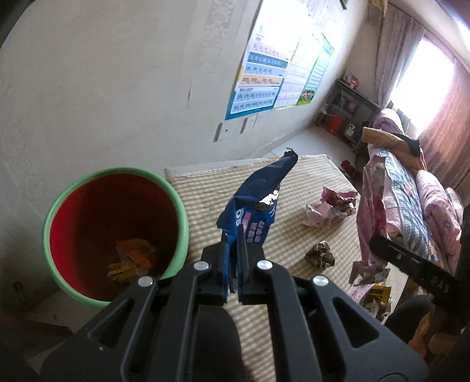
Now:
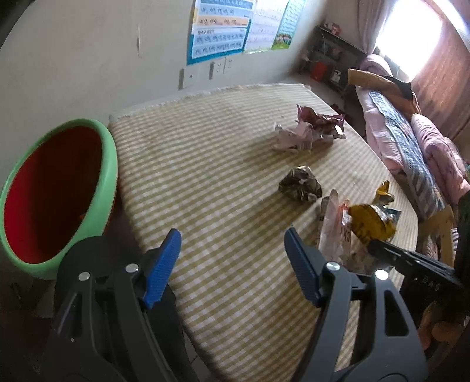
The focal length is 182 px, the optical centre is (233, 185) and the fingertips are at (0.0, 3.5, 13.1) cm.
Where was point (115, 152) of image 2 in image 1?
[186, 218]
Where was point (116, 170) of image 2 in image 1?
[188, 234]
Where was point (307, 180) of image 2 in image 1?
[325, 253]
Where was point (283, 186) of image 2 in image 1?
[308, 256]
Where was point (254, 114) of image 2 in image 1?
[288, 190]
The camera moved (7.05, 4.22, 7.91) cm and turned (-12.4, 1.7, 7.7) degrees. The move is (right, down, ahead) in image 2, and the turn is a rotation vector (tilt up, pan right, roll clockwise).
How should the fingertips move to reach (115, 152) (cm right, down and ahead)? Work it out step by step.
In image 1: (186, 218)
Lens distortion: too large to triangulate
Estimated depth ≈ 19.0 cm
Right of the camera ≈ -14.8 cm
Down from the camera ≈ -4.1 cm
Offset = (right, down, depth) - fingertips = (-14.8, -4.1, 19.0) - (0.0, 3.5, 13.1) = (-14.8, -7.6, 5.9) cm
Between the fingers? no
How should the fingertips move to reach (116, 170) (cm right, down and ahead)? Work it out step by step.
In image 1: (188, 234)
Lens distortion: too large to triangulate
Estimated depth ≈ 18.3 cm
Right of the camera ≈ -14.0 cm
Down from the camera ≈ -1.7 cm
Offset = (right, down, depth) - fingertips = (-14.0, -1.7, 18.3) - (0.0, 3.5, 13.1) = (-14.0, -5.2, 5.2) cm
Between the fingers? no
